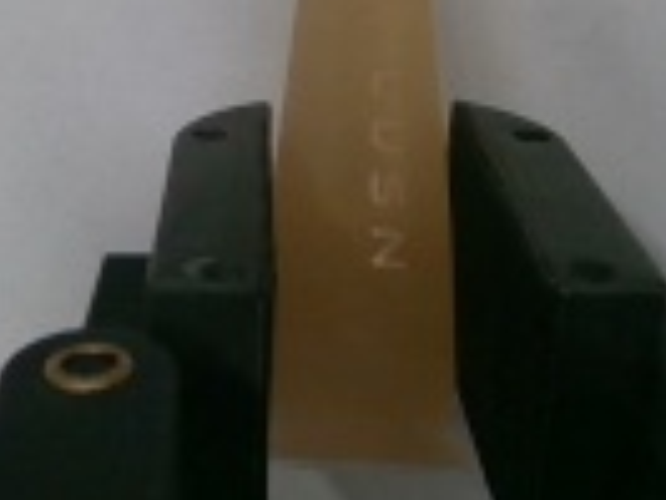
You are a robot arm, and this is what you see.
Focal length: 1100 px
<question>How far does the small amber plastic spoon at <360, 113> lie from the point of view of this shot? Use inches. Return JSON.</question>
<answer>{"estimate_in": 3.5}</answer>
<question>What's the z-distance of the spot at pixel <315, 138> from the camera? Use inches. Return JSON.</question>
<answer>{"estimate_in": 3.5}</answer>
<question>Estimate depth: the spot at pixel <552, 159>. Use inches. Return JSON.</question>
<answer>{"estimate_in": 3.4}</answer>
